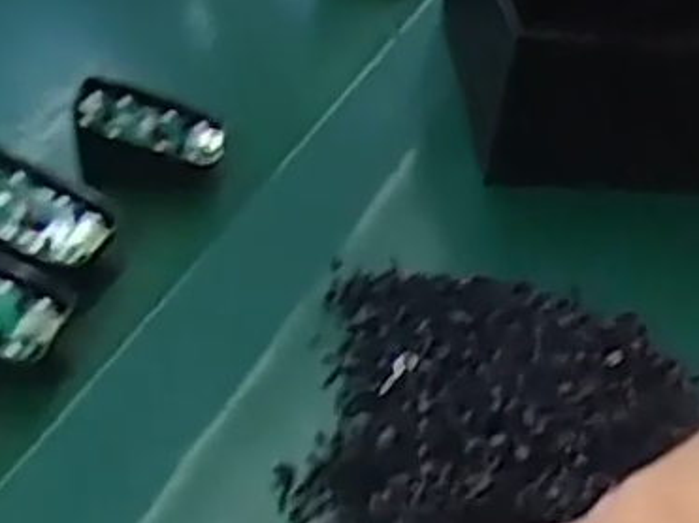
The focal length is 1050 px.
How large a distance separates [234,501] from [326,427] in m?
0.042

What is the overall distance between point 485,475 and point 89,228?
0.189 m

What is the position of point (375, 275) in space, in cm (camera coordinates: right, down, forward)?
(1.1, 0.6, 44.7)

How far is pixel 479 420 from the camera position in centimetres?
38.1

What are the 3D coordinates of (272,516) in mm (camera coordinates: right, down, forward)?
(-27, 88, 368)

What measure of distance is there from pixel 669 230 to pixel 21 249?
325 millimetres

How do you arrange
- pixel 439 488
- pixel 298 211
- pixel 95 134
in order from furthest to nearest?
pixel 298 211, pixel 95 134, pixel 439 488

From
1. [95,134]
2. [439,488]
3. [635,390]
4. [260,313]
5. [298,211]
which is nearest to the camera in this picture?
[439,488]

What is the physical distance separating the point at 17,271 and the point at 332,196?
8.10 inches

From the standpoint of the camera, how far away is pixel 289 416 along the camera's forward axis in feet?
1.317

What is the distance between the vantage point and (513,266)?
0.564m

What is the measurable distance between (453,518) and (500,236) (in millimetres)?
224

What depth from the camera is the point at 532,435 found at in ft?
1.245

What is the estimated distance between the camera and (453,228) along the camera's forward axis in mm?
552

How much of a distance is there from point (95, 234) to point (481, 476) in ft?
0.604

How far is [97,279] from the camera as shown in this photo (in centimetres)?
43.8

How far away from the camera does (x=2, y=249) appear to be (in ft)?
1.358

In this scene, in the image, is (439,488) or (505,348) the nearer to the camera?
(439,488)

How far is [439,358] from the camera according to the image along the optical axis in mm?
408

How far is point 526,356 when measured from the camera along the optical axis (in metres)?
0.406

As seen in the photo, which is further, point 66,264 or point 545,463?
point 66,264

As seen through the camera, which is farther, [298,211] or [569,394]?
[298,211]

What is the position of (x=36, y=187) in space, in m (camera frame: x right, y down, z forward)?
(-0.130, -0.031, 0.448)
